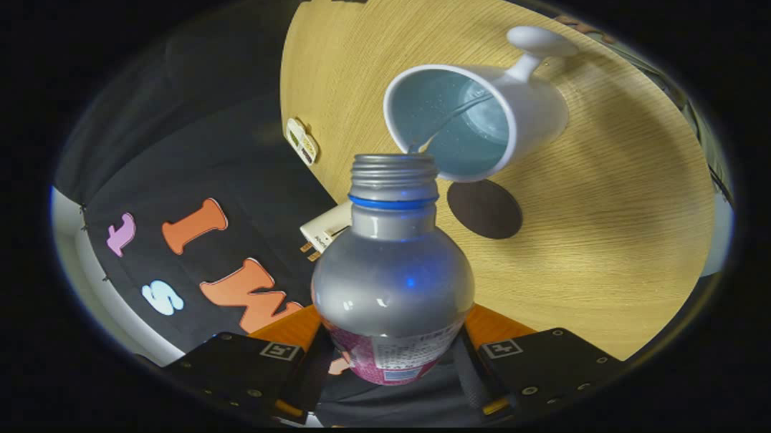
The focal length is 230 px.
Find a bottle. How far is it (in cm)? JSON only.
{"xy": [393, 279], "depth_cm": 7.7}
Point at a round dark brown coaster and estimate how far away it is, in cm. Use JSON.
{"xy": [484, 207], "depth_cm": 20.3}
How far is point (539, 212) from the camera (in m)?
0.156
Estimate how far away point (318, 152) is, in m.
0.411
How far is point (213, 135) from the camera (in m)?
0.530
